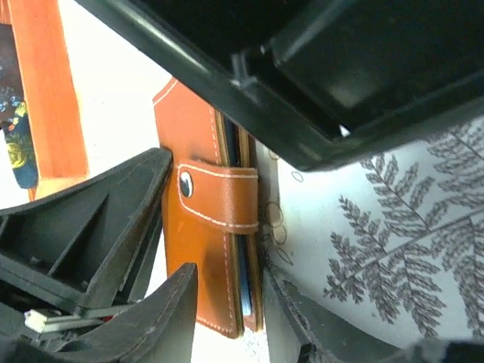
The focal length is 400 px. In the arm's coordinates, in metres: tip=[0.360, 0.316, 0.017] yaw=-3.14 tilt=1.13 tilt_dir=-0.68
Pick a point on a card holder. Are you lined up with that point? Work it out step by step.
Card holder: at (211, 192)
Spot straight below the gripper: (230, 273)
Offset right in the picture: about -0.007 m
Offset up in the picture: about 0.030 m
Picture right, in the arm's axes = (cos(yaw), sin(yaw)) = (cos(-3.14), sin(-3.14)) = (-1.000, -0.002)
Picture up, in the arm's axes = (-sin(yaw), cos(yaw)) = (0.002, -1.000)
Move = offset right * picture right + offset up * picture up = -0.007 * (-1.000, -0.002) + 0.030 * (0.002, -1.000) = (0.007, -0.030) m
Goal = tip + move = (0.360, 0.316) + (0.007, -0.030) = (0.367, 0.286) m
Distance to move = sqrt(0.007^2 + (-0.030)^2) = 0.031 m
Lined up (within 0.02 m)? 0.031 >= 0.02, so no
